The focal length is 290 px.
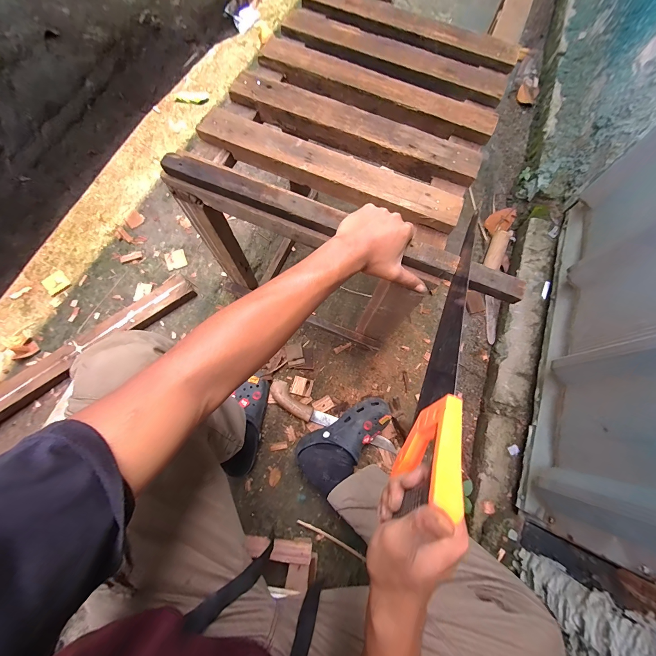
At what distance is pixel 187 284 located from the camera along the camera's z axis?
822mm

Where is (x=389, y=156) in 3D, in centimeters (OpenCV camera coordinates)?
(10.7, -30.0, 50.2)

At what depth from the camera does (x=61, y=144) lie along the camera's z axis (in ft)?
3.326

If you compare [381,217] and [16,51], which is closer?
[381,217]

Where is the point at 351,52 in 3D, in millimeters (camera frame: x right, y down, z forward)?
(47, -547, 573)

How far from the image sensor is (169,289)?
806 millimetres

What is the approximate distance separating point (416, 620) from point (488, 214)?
109.4 cm

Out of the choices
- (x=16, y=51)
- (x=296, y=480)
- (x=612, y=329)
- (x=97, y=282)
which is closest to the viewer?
(x=612, y=329)

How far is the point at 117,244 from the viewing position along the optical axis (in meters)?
0.886

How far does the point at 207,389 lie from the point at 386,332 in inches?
19.94

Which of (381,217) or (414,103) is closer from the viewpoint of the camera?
(381,217)

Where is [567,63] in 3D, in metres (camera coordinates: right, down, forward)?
(0.896, -0.988, 1.078)

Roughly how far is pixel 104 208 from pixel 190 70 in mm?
673

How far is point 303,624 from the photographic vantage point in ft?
1.302

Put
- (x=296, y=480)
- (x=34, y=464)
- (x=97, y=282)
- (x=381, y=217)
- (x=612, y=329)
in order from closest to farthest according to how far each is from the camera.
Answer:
(x=34, y=464)
(x=381, y=217)
(x=612, y=329)
(x=296, y=480)
(x=97, y=282)

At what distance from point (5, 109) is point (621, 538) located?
2021 millimetres

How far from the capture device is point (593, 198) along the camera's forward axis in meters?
0.742

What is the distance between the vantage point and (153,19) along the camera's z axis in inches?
47.70

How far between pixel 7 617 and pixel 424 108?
0.726 meters

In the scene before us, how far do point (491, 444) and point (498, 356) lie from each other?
0.786ft

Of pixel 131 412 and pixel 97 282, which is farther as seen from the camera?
pixel 97 282

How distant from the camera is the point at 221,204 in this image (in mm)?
459

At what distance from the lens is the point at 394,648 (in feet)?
0.756
